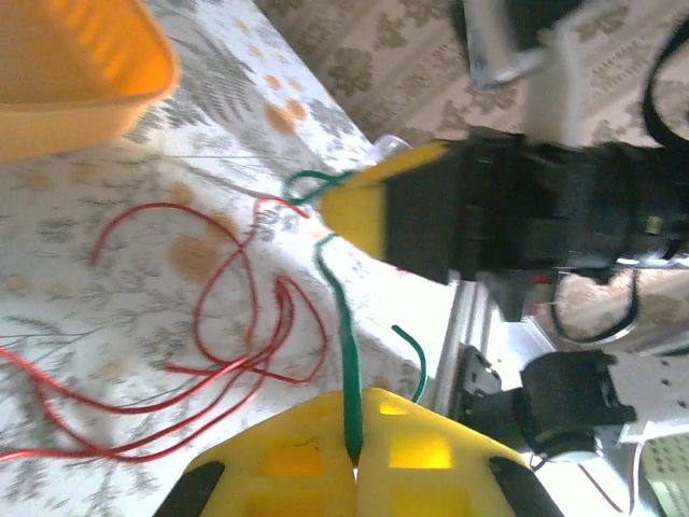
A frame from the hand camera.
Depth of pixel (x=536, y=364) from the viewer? 38.0 centimeters.
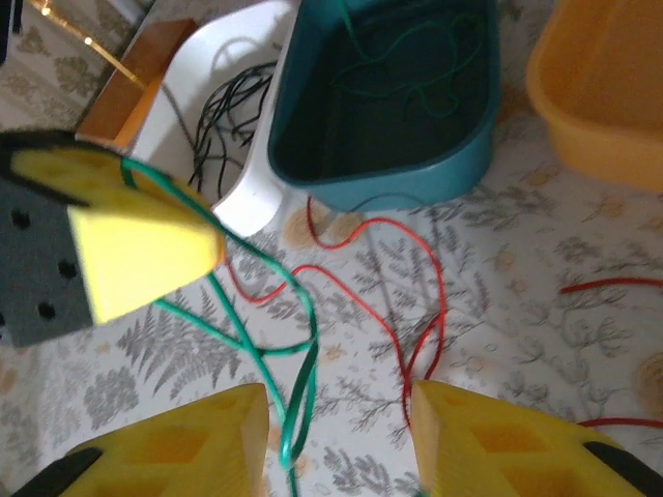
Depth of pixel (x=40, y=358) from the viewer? 44.1 centimeters.
